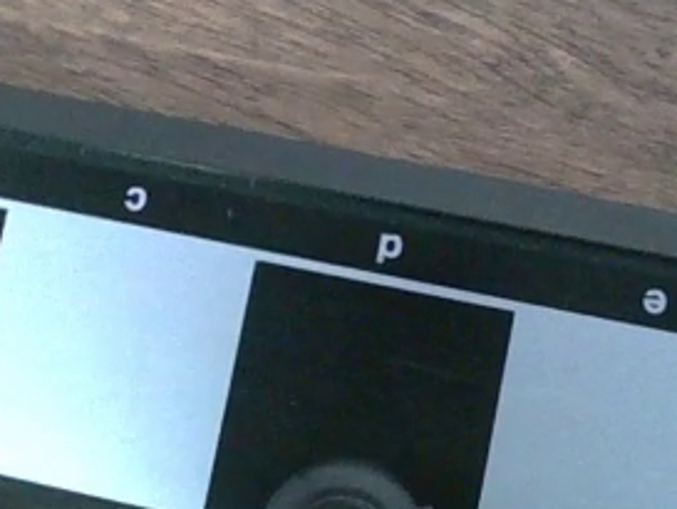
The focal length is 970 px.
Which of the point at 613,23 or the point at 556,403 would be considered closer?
the point at 556,403

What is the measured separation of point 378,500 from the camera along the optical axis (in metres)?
0.108

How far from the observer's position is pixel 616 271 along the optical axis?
0.115 meters

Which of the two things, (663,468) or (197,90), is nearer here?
(663,468)

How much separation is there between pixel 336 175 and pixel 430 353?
0.95 inches

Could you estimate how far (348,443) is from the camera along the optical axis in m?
0.115

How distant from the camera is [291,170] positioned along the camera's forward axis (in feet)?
0.387

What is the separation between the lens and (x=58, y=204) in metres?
0.118

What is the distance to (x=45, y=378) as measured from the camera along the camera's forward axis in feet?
0.384

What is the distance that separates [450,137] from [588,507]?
52 mm

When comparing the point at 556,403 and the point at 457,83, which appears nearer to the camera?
the point at 556,403

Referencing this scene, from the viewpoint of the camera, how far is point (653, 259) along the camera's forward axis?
0.115m

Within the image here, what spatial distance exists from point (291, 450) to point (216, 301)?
0.020m

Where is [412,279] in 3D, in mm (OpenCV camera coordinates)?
(9, 3, 116)

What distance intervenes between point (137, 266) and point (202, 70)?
0.034 m

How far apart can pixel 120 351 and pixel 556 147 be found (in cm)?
6.5

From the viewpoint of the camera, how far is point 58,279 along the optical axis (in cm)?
11.8

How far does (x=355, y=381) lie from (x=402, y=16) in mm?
53

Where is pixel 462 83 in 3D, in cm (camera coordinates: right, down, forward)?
(1.7, -2.4, 13.5)

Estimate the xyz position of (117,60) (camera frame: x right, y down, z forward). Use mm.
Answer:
(-32, -28, 137)

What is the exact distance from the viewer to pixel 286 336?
0.116m
